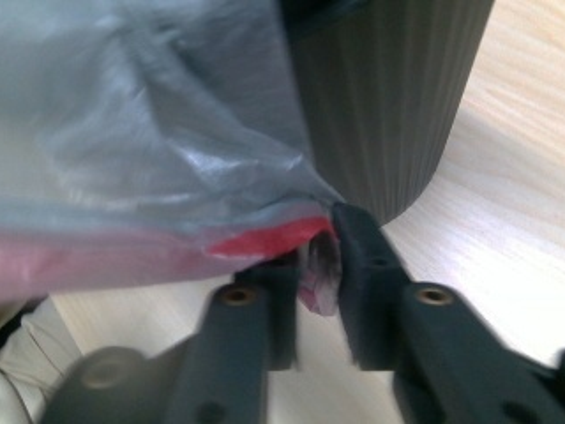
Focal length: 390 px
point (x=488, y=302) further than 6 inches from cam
yes
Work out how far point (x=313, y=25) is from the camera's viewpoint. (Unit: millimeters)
roughly 111 millimeters
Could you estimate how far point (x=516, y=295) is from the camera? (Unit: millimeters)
roughly 273 millimeters
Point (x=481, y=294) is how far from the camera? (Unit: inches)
roughly 11.0 inches
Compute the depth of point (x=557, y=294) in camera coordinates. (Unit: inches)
roughly 10.5 inches
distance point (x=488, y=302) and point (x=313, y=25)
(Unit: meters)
roughly 0.248 meters
